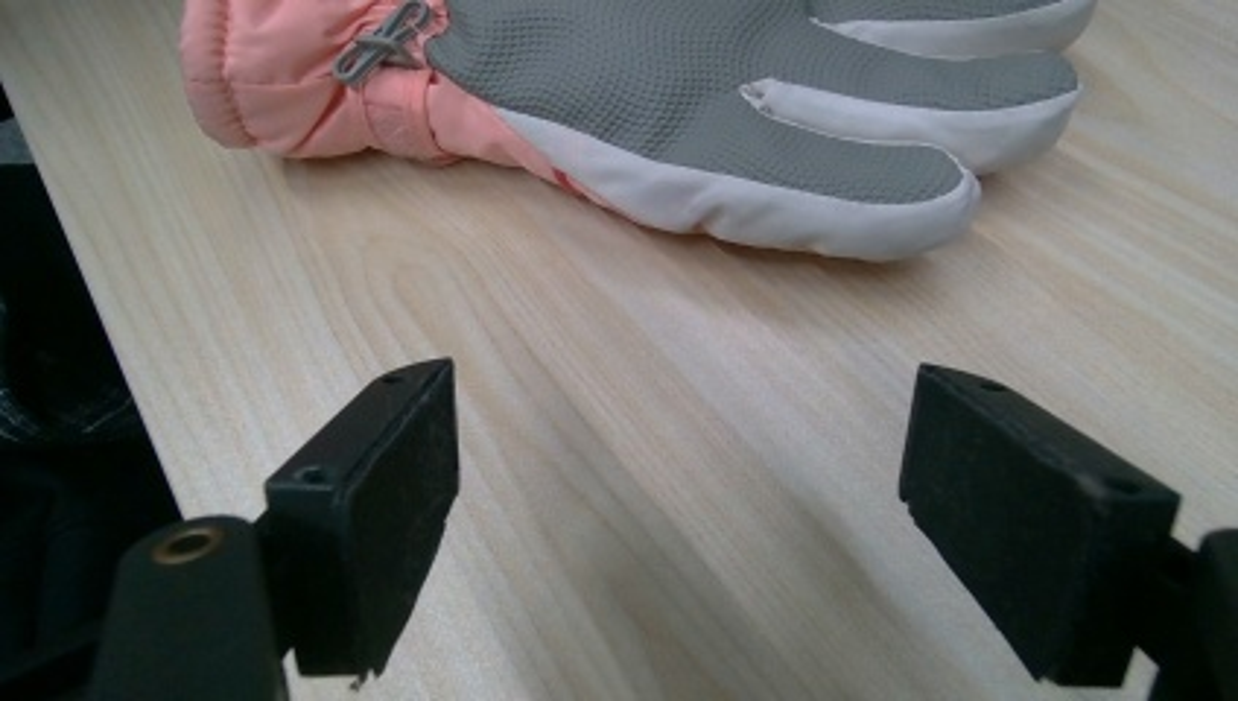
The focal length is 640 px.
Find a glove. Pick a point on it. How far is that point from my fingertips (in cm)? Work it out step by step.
Where the fingertips would meet: at (668, 387), depth ≈ 11.2 cm
Glove: at (728, 115), depth ≈ 14.2 cm
Ahead = object depth - fingertip depth = 14.2 - 11.2 = 3.0 cm
Right of the fingertips ≈ 1.6 cm
Down from the fingertips ≈ -5.9 cm
Straight-line distance = √(ahead² + right² + down²) = √(3.0² + 1.6² + (-5.9)²) = 6.8 cm
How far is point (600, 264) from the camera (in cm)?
15.7
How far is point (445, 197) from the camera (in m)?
0.173
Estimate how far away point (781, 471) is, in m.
0.129
